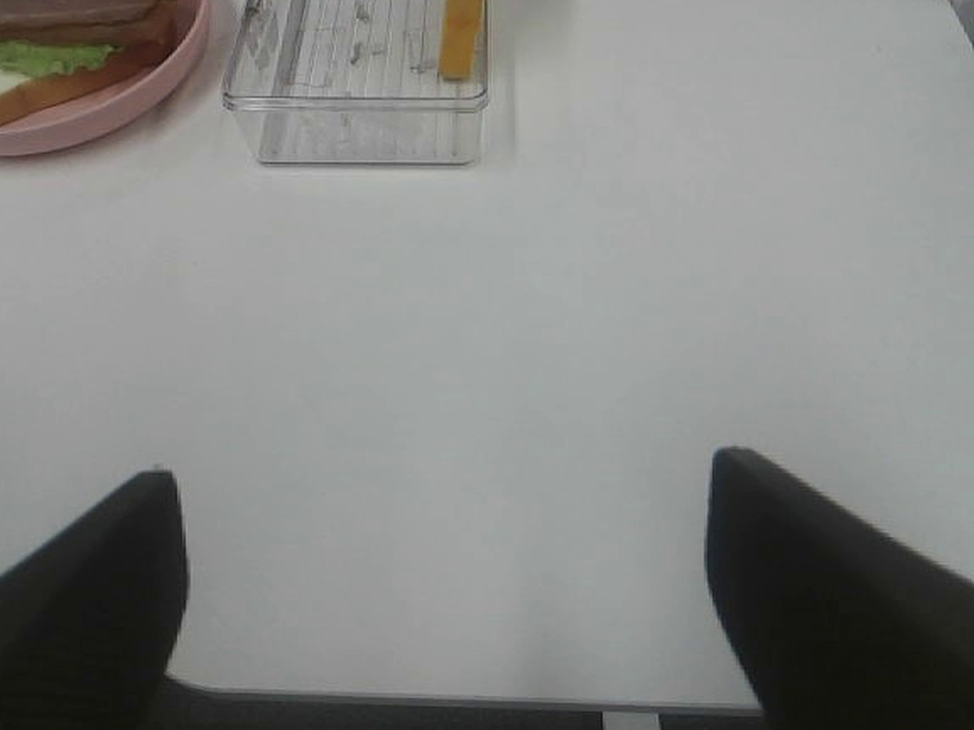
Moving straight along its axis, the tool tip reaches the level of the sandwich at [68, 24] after 0.39 m.
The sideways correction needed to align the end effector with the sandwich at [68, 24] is 0.19 m left.
